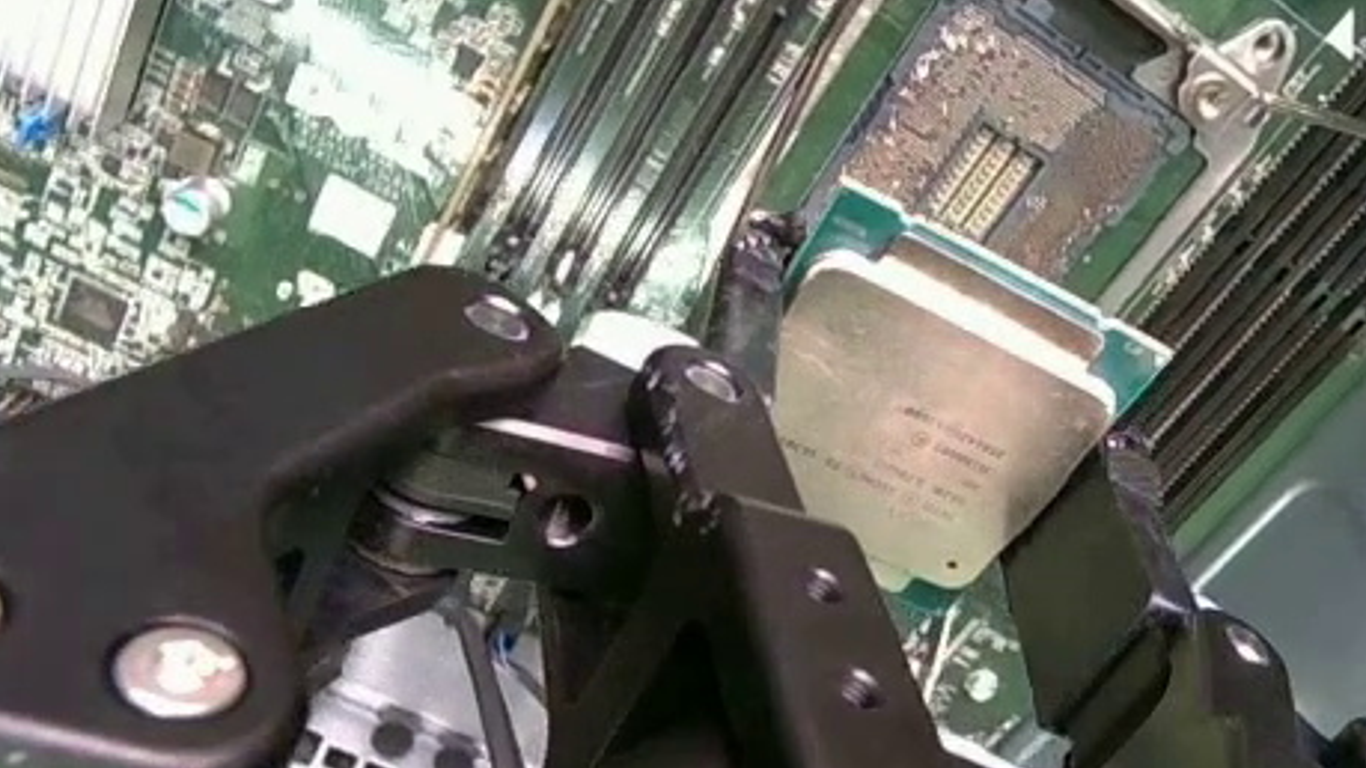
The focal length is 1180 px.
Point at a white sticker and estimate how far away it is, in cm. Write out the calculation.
Location: (355, 218)
Opposite edges: (315, 198), (388, 232)
Apparent span = √((388 − 315)² + (232 − 198)²) = 81 px
Actual span ≈ 1.4 cm
Depth = focal length × actual span / apparent span = 1180 × 1.4 / 81 = 20.4 cm
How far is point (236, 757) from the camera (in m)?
0.060
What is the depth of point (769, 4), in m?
0.198
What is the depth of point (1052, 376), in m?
0.141
